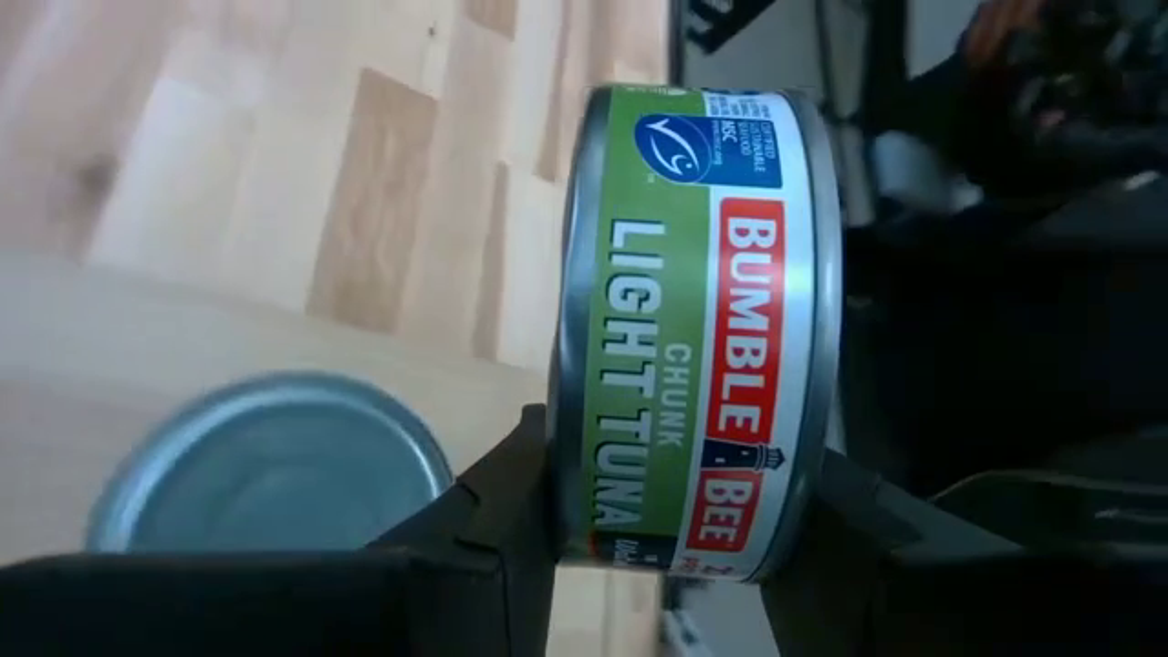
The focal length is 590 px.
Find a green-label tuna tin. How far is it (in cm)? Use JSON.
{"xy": [696, 356], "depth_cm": 6.9}
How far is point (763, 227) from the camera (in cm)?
7.0
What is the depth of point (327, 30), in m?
0.345
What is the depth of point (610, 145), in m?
0.075
